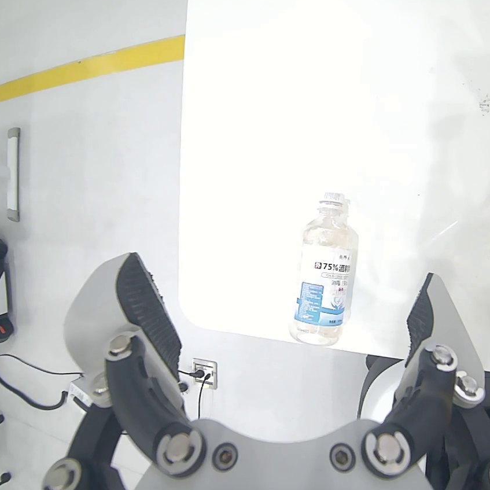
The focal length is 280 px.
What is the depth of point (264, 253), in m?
0.393
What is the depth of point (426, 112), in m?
0.324
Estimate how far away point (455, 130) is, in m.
0.317
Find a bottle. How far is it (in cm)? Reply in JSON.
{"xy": [328, 239], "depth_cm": 31.2}
